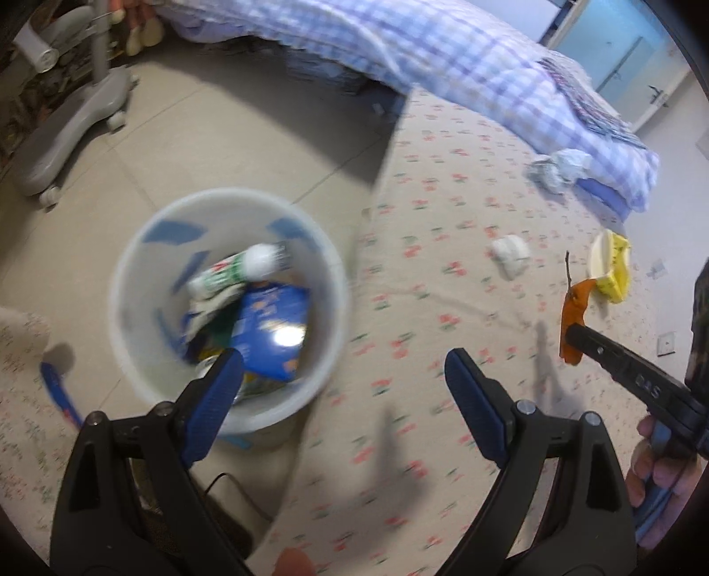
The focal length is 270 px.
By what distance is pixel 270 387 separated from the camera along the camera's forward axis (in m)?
0.220

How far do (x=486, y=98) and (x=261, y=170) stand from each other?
1.609ft

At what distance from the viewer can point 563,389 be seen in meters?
0.189

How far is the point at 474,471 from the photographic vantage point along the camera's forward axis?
0.492ft

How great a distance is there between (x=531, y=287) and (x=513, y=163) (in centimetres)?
17.6

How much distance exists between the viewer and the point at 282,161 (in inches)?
23.42

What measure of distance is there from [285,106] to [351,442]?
81.6 cm

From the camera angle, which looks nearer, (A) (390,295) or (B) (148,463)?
(B) (148,463)

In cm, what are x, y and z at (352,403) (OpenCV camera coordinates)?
(0.5, 8.1, 16.4)

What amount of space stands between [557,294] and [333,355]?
0.796 ft

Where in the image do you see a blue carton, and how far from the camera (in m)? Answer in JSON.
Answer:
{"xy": [270, 328], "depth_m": 0.236}

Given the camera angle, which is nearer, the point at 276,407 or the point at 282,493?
the point at 276,407

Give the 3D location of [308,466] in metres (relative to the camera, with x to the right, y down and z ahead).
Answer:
(-0.023, 0.124, 0.149)

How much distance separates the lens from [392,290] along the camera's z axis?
196 mm

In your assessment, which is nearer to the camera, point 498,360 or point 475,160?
point 498,360

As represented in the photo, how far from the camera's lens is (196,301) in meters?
0.252

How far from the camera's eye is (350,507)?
0.135 m

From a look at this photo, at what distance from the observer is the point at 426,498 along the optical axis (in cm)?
13.9
